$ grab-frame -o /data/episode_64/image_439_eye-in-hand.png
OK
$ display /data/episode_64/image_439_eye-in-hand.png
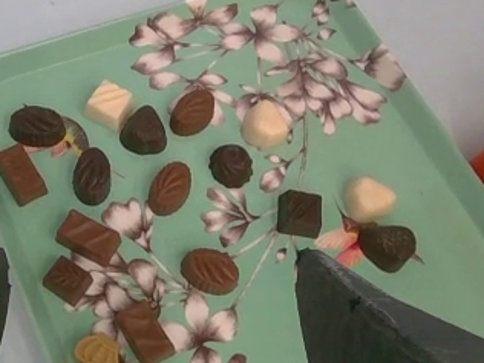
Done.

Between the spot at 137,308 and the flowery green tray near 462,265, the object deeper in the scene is the flowery green tray near 462,265.
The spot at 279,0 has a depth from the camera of 19 inches.
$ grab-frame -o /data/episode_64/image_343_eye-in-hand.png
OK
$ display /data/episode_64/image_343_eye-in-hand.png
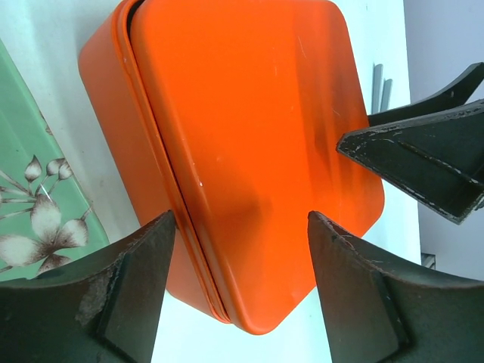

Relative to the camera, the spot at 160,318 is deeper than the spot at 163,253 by 3 inches.
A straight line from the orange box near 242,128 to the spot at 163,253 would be 3 inches long.
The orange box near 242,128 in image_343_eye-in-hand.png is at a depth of 6 inches.
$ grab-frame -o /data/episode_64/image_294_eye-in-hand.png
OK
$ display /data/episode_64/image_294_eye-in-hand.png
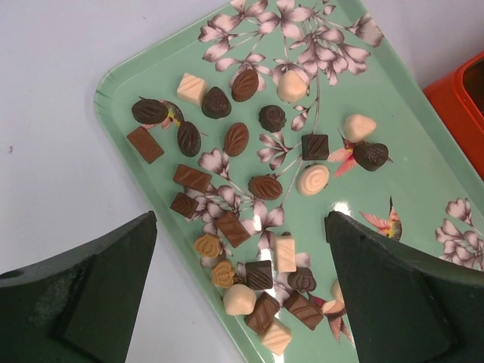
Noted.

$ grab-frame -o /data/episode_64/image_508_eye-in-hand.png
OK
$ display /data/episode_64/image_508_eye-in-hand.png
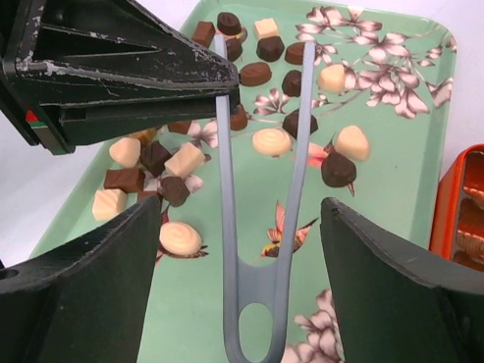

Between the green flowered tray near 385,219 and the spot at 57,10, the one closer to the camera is the spot at 57,10.
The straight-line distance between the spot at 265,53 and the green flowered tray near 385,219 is 9 inches.
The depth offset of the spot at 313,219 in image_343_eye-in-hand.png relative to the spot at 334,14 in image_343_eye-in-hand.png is -3 inches.
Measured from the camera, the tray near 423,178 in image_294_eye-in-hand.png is 13 inches away.
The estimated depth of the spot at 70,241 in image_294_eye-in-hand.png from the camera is 12 inches.
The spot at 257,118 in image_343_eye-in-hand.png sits 6 inches from the camera.
